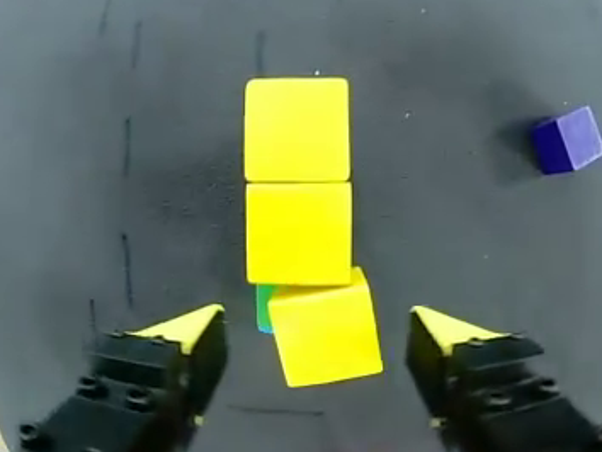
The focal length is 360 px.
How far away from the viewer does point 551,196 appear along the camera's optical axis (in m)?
0.177

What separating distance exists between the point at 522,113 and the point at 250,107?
0.166 meters

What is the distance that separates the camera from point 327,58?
0.182 m

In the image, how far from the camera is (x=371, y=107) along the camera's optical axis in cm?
18.2

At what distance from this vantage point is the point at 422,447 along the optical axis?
0.196 m

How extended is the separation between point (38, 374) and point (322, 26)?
336 mm

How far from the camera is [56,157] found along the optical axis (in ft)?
0.662

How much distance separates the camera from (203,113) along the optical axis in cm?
19.1

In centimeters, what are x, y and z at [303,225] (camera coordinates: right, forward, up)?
(0.1, 10.2, 0.0)

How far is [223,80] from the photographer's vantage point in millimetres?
188

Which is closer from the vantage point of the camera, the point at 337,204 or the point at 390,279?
the point at 337,204

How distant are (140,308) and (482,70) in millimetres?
251

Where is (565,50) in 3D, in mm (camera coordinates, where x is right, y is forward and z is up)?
(176, 167, 110)

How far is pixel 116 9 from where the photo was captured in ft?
0.625

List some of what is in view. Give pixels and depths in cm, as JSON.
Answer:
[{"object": "tilted yellow cube", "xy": [332, 345], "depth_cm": 10.3}]

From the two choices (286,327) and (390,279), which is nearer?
(286,327)

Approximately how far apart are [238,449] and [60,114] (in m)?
0.257
